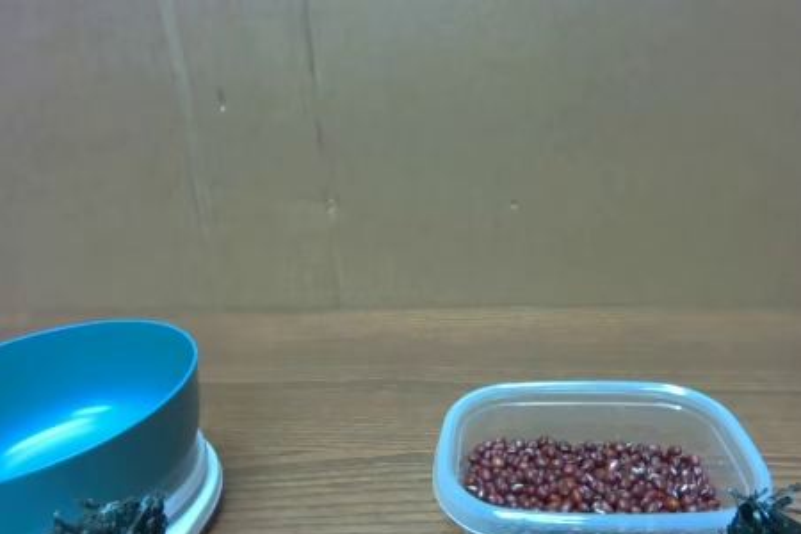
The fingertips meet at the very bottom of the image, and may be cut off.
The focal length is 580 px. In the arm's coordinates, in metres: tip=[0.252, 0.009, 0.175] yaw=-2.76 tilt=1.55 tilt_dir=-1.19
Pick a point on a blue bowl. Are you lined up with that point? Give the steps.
Blue bowl: pixel (48, 424)
Where the gripper would land if lowered vertically: below the image
Offset right in the image ≈ -0.268 m
Offset up in the image ≈ 0.236 m
Image right, in the arm's axes = (cos(yaw), sin(yaw)) = (cos(-2.76), sin(-2.76)) = (-0.928, -0.372)
Image up, in the arm's axes = (-sin(yaw), cos(yaw)) = (0.372, -0.928)
Move = offset right × image right + offset up × image up = -0.268 × (-0.928, -0.372) + 0.236 × (0.372, -0.928) = (0.336, -0.119) m
Goal = tip + move = (0.252, 0.009) + (0.336, -0.119) = (0.588, -0.110) m
Length of the move = √(0.336² + (-0.119)²) = 0.356 m
Lined up (within 0.02 m)? 0.356 ≥ 0.02, so no
